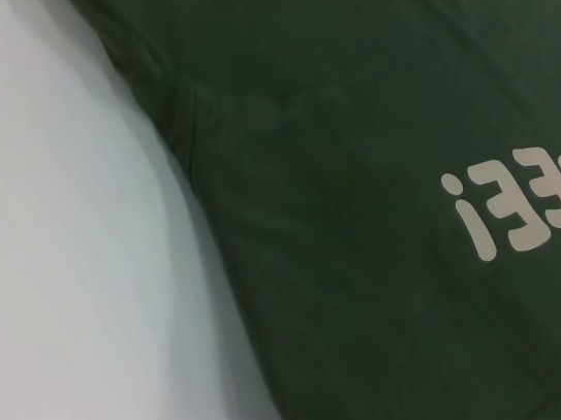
The point at column 359, row 168 appears at a camera distance of 31 centimeters.
The point at column 557, row 300 appears at a camera distance of 32 centimeters.
The point at column 452, row 43 appears at a camera distance of 39 centimeters.
The point at column 78, row 23 appears at a camera distance of 29 centimeters.
The point at column 32, row 147 appears at a camera distance of 25 centimeters.
The point at column 495, row 328 appears at a camera distance of 29 centimeters.
The range from the camera to the point at column 237, row 366 is 24 centimeters.
The point at column 452, row 43 and the point at column 32, row 147 are 26 centimeters apart.
